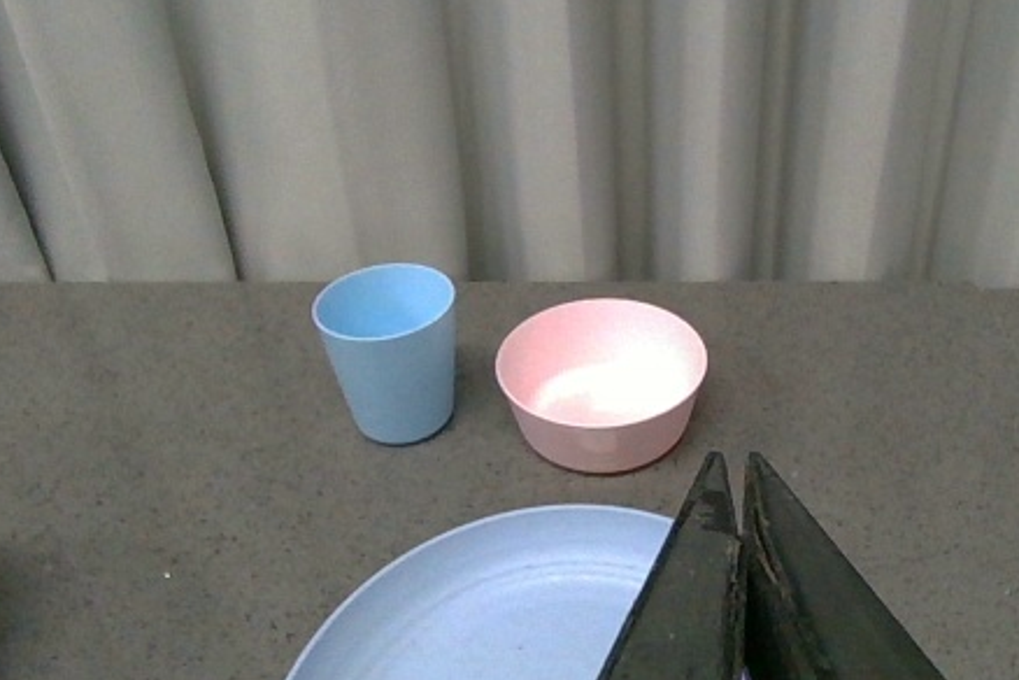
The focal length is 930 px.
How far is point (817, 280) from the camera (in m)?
0.71
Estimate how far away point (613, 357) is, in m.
0.58
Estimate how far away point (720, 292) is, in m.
0.68
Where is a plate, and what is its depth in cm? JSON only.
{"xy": [450, 678], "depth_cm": 38.9}
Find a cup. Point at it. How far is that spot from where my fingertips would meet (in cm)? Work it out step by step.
Where the fingertips would meet: pixel (706, 476), depth: about 10.0 cm
Cup: pixel (389, 352), depth: about 48.7 cm
Forward = object depth - fingertip depth = 48.7 - 10.0 = 38.7 cm
Right of the fingertips: about -13.6 cm
Down from the fingertips: about 2.2 cm
Distance = sqrt(forward^2 + right^2 + down^2) = sqrt(38.7^2 + (-13.6)^2 + 2.2^2) = 41.1 cm
